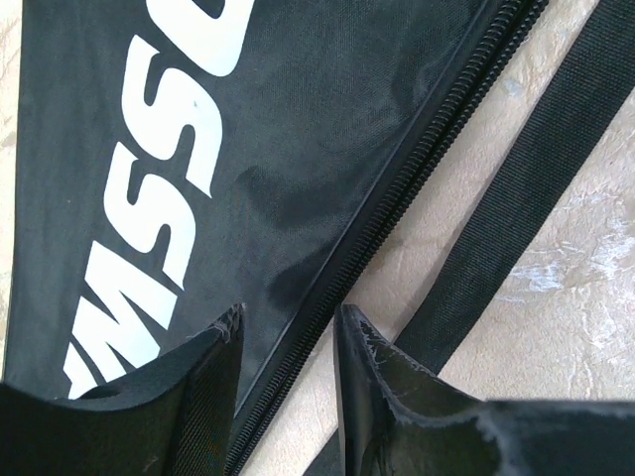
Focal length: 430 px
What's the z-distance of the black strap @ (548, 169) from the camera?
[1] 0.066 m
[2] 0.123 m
2

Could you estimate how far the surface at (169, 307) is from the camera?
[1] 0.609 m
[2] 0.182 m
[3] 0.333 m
2

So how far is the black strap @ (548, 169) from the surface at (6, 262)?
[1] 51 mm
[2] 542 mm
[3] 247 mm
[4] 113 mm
3

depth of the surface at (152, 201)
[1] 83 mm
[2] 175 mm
2

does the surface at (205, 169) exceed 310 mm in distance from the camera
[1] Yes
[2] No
2

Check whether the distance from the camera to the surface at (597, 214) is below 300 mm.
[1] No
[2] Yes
2

